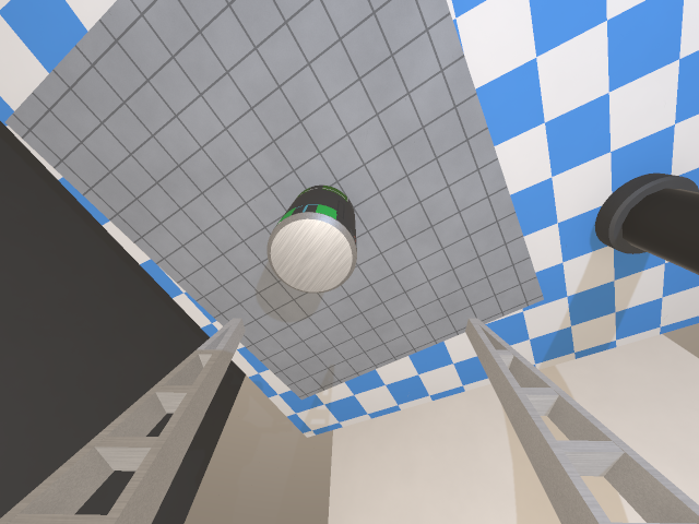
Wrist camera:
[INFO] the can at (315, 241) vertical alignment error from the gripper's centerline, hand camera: 0.004 meters up
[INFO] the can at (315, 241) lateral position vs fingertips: 0.031 meters left
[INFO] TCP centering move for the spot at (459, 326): 0.156 meters right, 0.179 meters down
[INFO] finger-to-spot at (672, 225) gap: 0.332 meters
